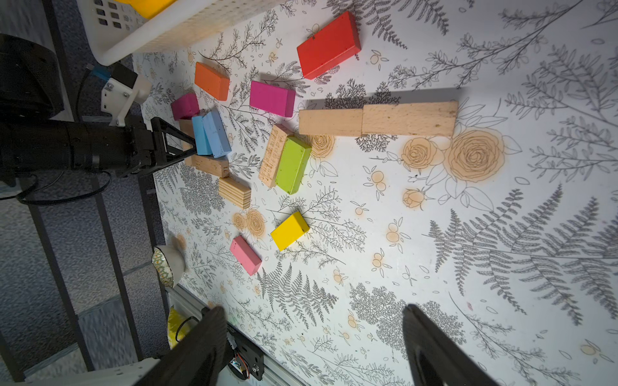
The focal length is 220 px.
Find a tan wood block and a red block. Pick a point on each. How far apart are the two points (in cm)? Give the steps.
Tan wood block: at (280, 133), depth ~ 26.3 cm
Red block: at (333, 44), depth ~ 20.4 cm
Gap across the image ~ 8.6 cm
Depth gap = 26.3 - 20.4 = 5.9 cm
Distance = sqrt(gap across the image**2 + depth gap**2) = sqrt(8.6**2 + 5.9**2) = 10.4 cm
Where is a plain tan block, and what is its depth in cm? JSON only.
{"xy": [406, 118], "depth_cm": 18.5}
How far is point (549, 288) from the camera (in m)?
0.169
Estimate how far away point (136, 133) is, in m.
0.289
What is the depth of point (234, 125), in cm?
32.6
